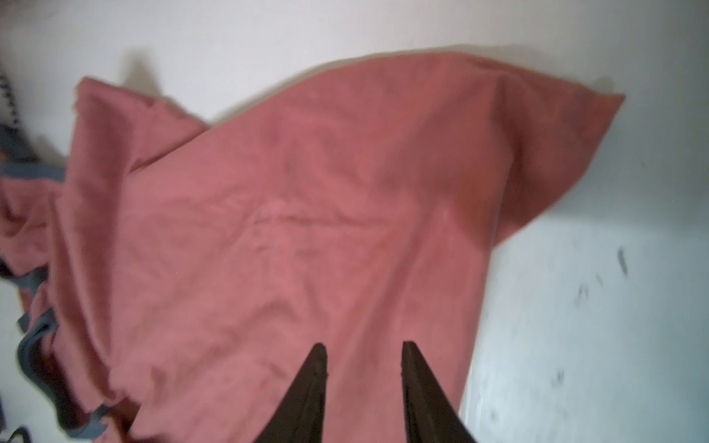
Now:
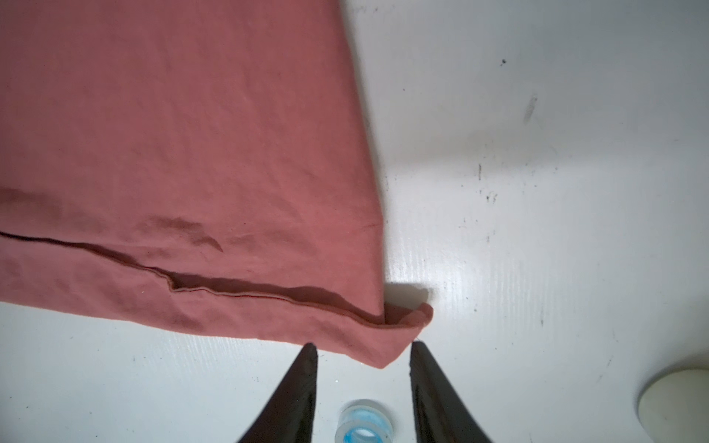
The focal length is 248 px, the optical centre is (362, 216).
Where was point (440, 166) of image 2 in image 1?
out of view
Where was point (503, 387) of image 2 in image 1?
out of view
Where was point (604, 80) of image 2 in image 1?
out of view
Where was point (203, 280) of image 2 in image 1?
out of view
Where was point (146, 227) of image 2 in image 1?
out of view
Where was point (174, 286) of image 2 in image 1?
out of view
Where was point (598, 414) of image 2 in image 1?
out of view
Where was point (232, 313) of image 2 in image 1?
out of view
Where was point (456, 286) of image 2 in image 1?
out of view
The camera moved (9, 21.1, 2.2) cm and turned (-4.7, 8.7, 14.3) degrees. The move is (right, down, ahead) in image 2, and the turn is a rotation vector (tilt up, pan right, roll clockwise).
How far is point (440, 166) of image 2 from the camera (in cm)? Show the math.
In image 1: out of view, so can't triangulate
Estimated depth ≈ 16.2 cm
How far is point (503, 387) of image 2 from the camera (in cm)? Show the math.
In image 1: out of view, so can't triangulate
Estimated depth ≈ 19.3 cm
